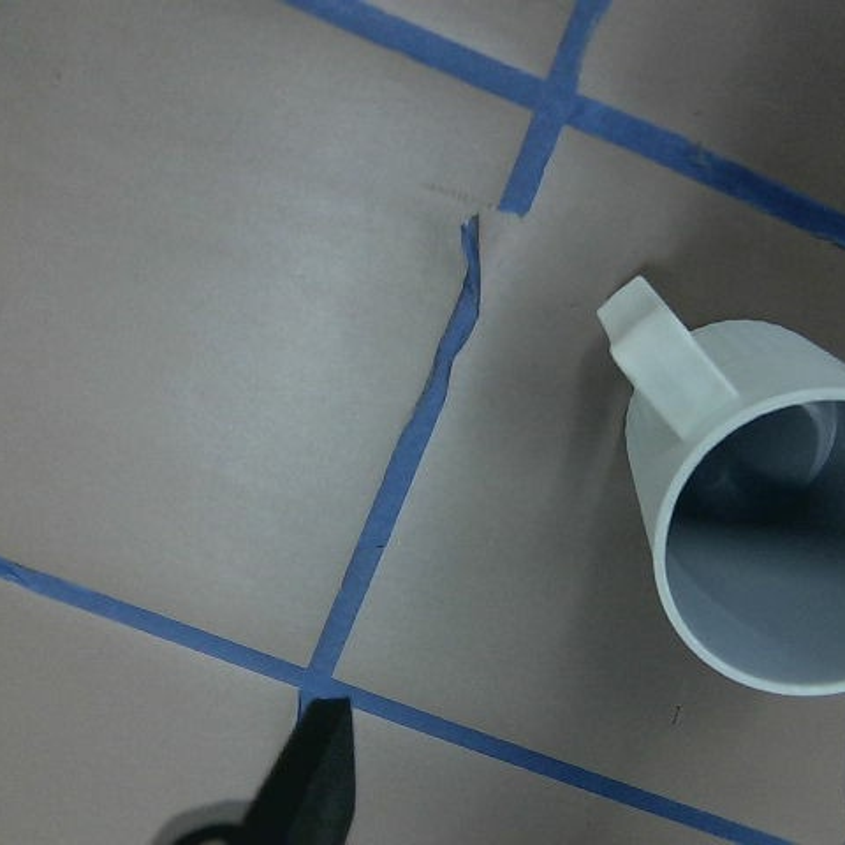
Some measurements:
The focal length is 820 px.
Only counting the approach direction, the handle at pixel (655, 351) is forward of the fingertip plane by 5 centimetres.
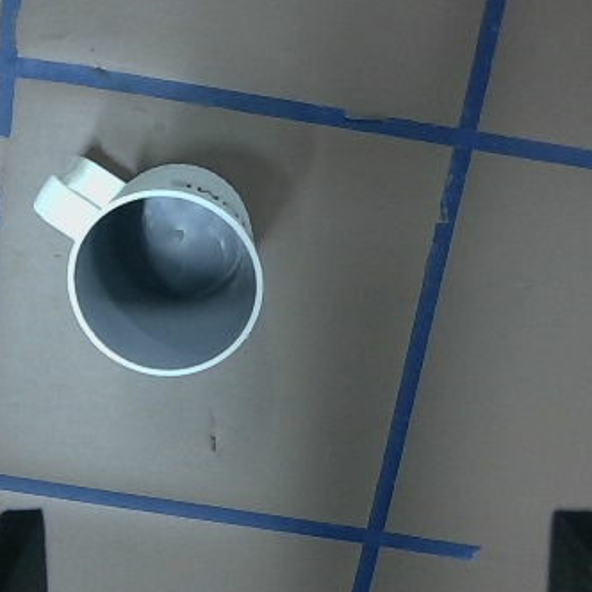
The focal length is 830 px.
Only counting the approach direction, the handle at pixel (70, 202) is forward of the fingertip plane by 20 centimetres.
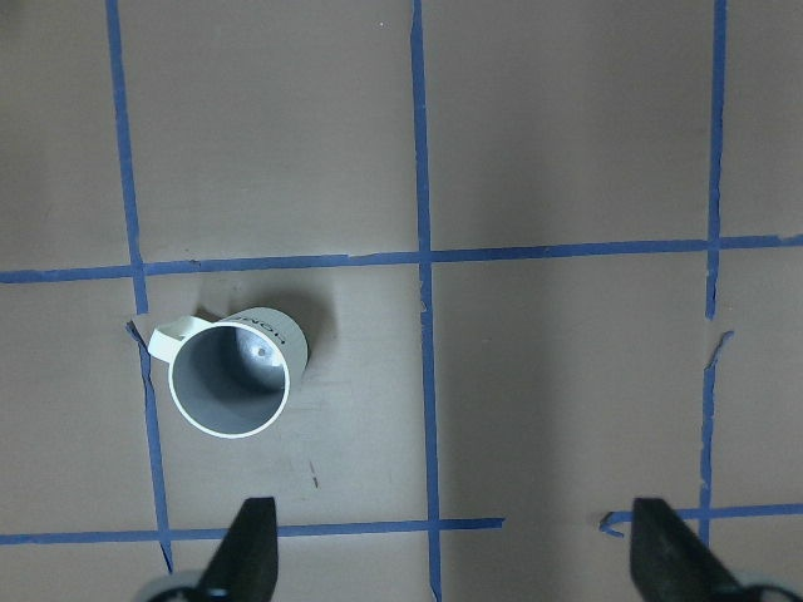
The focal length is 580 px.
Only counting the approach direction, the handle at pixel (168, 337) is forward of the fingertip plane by 26 centimetres.
